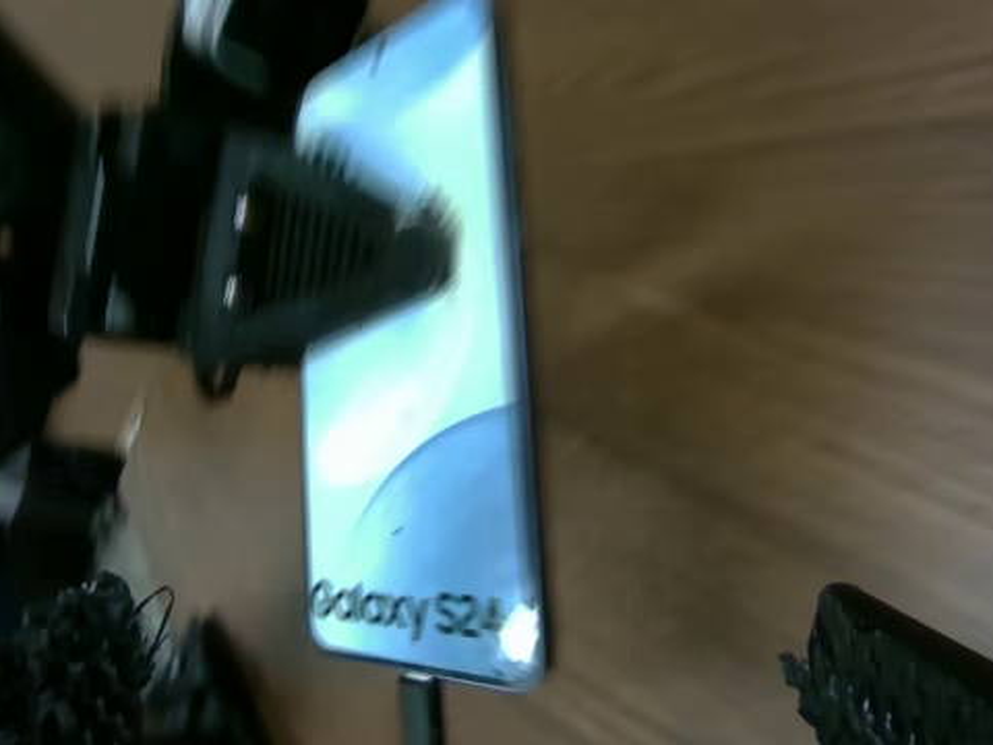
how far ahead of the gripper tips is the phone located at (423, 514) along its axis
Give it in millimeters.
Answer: approximately 54 millimeters
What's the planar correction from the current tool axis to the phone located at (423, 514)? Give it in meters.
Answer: left by 0.015 meters, down by 0.023 meters
